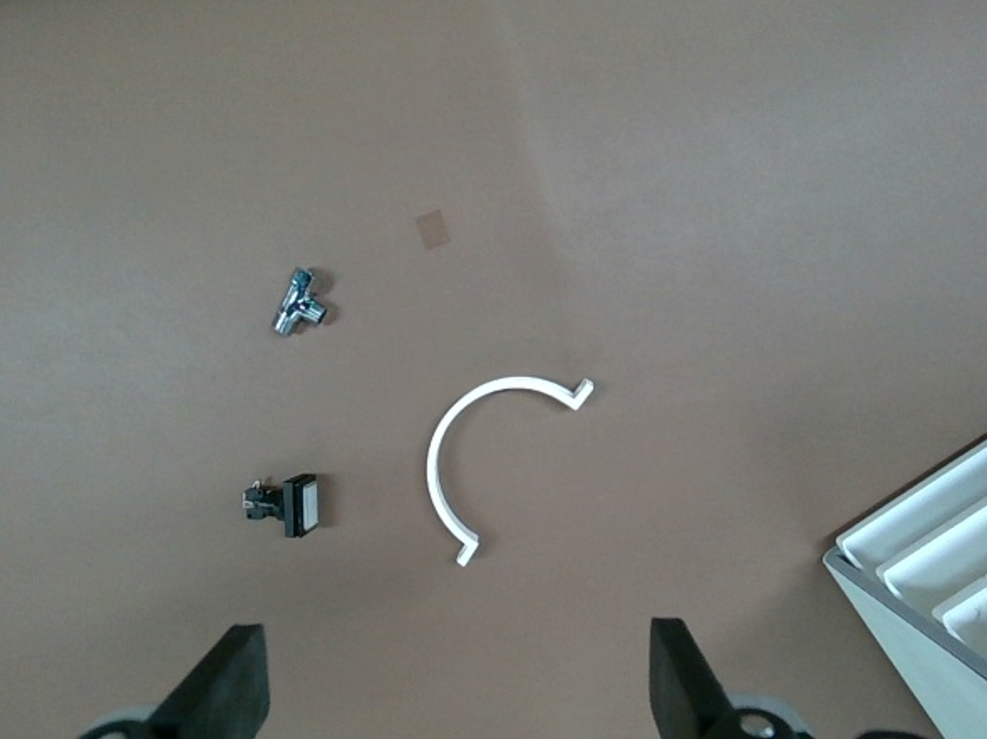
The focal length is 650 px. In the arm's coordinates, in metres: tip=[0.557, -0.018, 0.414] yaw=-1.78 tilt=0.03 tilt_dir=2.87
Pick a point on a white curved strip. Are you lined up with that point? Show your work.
White curved strip: pixel (510, 382)
Spot straight below the gripper: (492, 405)
Offset right in the image: about 0.016 m
Offset up in the image: about 0.021 m
Image right, in the arm's axes = (cos(yaw), sin(yaw)) = (cos(-1.78), sin(-1.78)) = (-0.208, -0.978)
Image up, in the arm's axes = (-sin(yaw), cos(yaw)) = (0.978, -0.208)
Move = offset right * image right + offset up * image up = 0.016 * (-0.208, -0.978) + 0.021 * (0.978, -0.208) = (0.017, -0.020) m
Target = tip + move = (0.557, -0.018) + (0.017, -0.020) = (0.574, -0.038) m
Length of the move = sqrt(0.017^2 + (-0.020)^2) = 0.026 m
Lined up (within 0.02 m)? 0.026 >= 0.02, so no
